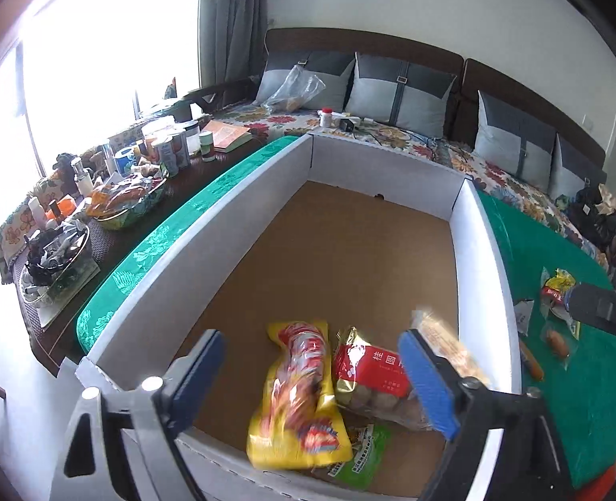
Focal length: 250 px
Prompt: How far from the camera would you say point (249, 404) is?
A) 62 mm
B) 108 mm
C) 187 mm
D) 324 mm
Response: C

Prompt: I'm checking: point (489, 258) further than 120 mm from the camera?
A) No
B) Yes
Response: B

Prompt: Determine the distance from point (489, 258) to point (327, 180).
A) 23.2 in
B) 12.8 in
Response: B

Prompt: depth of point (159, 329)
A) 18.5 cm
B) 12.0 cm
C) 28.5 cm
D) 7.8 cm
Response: A

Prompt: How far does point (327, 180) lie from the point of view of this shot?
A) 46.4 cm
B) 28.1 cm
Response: A

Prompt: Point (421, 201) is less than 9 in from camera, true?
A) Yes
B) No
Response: B

